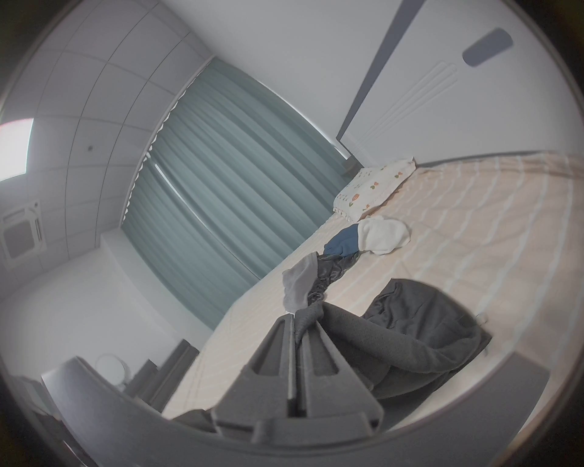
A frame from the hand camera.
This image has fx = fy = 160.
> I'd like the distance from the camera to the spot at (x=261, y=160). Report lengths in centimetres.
Around 159.8 cm.
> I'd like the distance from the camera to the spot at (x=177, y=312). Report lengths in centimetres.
Around 219.0 cm.
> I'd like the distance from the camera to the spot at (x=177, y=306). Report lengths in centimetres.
Around 225.7 cm.
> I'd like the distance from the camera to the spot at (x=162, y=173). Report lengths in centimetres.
Around 175.4 cm.
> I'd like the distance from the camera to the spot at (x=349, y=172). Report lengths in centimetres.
Around 140.8 cm.
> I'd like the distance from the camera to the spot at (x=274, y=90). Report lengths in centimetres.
Around 131.2 cm.
